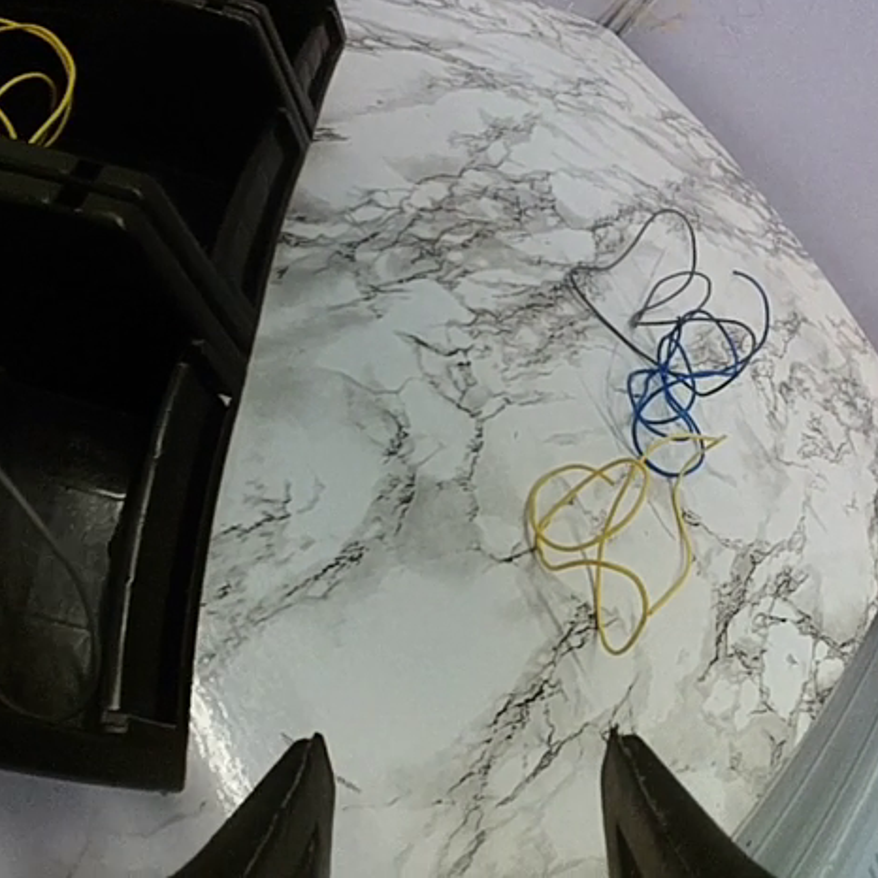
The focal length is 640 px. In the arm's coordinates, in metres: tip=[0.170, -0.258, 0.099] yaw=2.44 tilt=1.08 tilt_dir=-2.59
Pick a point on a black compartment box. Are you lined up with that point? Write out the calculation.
Black compartment box: pixel (46, 283)
Spot straight below the gripper: (311, 777)
Offset right in the picture ≈ -0.101 m
Offset up in the picture ≈ 0.104 m
Picture right, in the arm's axes = (cos(yaw), sin(yaw)) = (cos(2.44), sin(2.44)) = (-0.764, 0.645)
Picture up, in the arm's axes = (-sin(yaw), cos(yaw)) = (-0.645, -0.764)
Move = offset right × picture right + offset up × picture up = -0.101 × (-0.764, 0.645) + 0.104 × (-0.645, -0.764) = (0.010, -0.145) m
New position = tip + move = (0.170, -0.258) + (0.010, -0.145) = (0.180, -0.403) m
Length of the move = √(0.010² + (-0.145)²) = 0.145 m
Lined up (within 0.02 m)? 0.145 ≥ 0.02, so no
